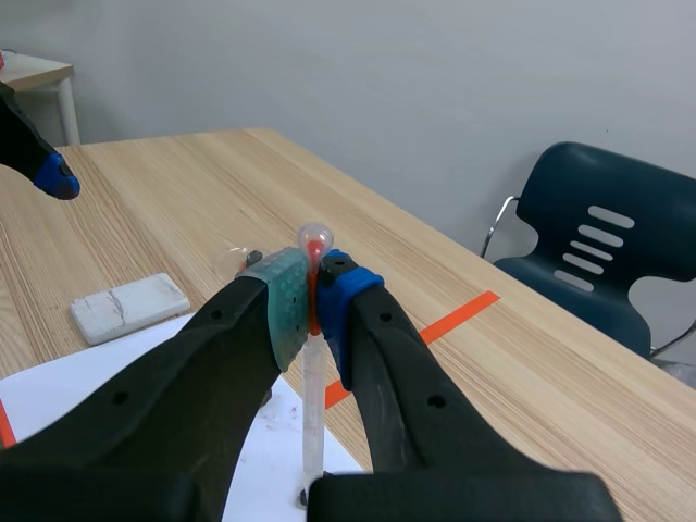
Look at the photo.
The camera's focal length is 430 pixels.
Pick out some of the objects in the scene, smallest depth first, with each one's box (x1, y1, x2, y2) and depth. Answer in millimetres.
white paper sheet: [0, 315, 361, 522], 329 mm
white eraser: [70, 273, 190, 346], 420 mm
dark blue chair: [481, 142, 696, 358], 1102 mm
white side table: [0, 54, 80, 145], 1329 mm

